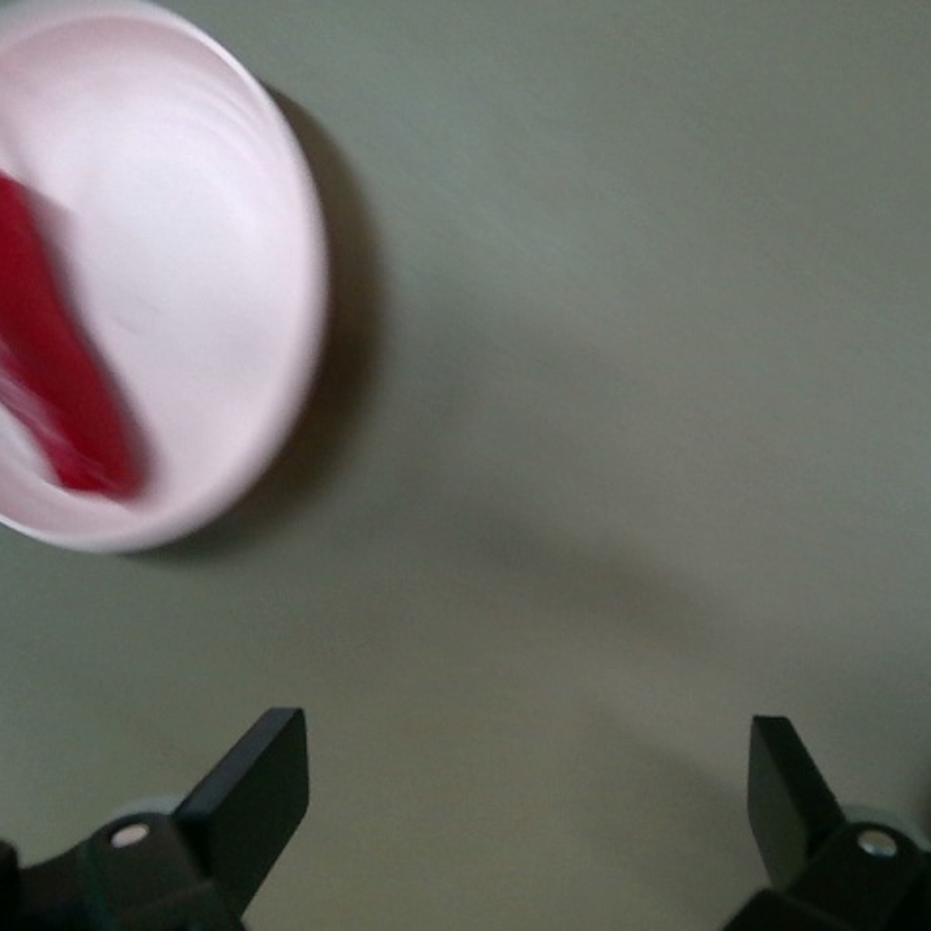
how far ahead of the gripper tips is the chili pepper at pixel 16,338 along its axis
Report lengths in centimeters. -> Roughly 11.5 cm
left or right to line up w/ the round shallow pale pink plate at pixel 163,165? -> Left
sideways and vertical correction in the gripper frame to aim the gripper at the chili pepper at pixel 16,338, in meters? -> 0.193 m to the left, then 0.102 m up
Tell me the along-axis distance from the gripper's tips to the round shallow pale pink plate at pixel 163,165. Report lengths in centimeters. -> Roughly 13.7 cm
